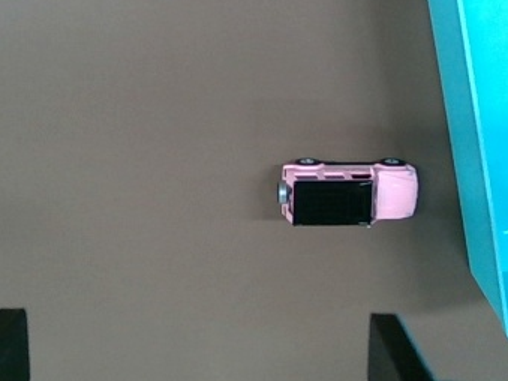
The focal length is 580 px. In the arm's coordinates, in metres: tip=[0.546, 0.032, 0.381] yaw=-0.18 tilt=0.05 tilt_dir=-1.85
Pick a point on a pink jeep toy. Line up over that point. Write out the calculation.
Pink jeep toy: at (319, 192)
Spot straight below the gripper: (228, 105)
Error right in the picture ≈ 0.080 m
Error up in the picture ≈ -0.069 m
Picture right, in the arm's axes = (cos(yaw), sin(yaw)) = (cos(-0.18), sin(-0.18)) = (0.984, -0.179)
Picture up, in the arm's axes = (-sin(yaw), cos(yaw)) = (0.179, 0.984)
Move = error right × picture right + error up × picture up = 0.080 × (0.984, -0.179) + (-0.069) × (0.179, 0.984) = (0.066, -0.082) m
New position = tip + move = (0.546, 0.032) + (0.066, -0.082) = (0.612, -0.050) m
Distance to move = √(0.066² + (-0.082)²) = 0.105 m
Lined up to begin with (within 0.02 m)? 0.105 ≥ 0.02, so no
